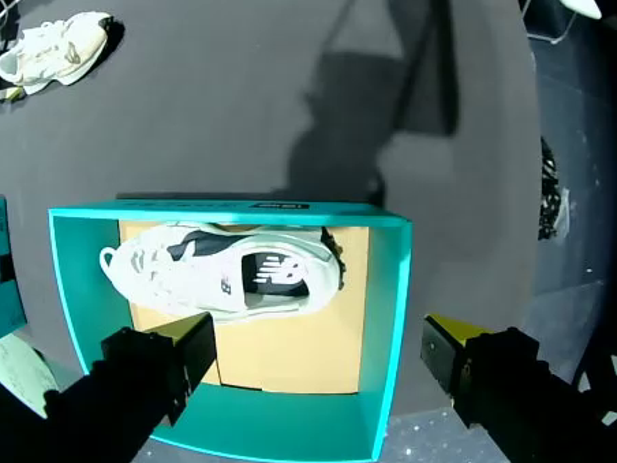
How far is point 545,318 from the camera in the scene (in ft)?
3.79

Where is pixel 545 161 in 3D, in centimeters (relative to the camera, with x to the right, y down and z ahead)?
(88.5, -24.9, 79.1)

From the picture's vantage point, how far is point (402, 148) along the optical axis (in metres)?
0.34

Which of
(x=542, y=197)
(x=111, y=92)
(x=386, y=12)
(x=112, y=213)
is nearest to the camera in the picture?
(x=112, y=213)

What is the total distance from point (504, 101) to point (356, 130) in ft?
0.78

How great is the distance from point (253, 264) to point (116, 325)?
252 mm

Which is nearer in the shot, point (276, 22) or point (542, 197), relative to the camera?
point (276, 22)

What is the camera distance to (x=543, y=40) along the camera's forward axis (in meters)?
0.89

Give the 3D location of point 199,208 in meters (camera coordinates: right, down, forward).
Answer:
(-0.100, -0.020, 0.252)

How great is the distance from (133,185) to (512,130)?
1.834ft

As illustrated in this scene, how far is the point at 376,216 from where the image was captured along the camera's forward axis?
217mm

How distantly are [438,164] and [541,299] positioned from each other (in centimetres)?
140.0

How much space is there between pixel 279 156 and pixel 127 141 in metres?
0.23

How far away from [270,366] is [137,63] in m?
0.49

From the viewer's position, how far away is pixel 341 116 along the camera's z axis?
336 millimetres

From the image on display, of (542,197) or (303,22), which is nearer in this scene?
(303,22)

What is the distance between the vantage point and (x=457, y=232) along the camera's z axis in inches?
13.99

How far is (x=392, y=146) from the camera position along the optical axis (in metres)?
0.34

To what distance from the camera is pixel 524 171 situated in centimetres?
33.7

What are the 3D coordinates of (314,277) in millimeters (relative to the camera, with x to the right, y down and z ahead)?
(5, 42, 258)

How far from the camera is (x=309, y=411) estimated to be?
357 millimetres

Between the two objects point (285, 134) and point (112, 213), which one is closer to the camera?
point (112, 213)

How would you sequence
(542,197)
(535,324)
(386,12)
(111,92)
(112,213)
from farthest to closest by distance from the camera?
(535,324) → (542,197) → (111,92) → (386,12) → (112,213)
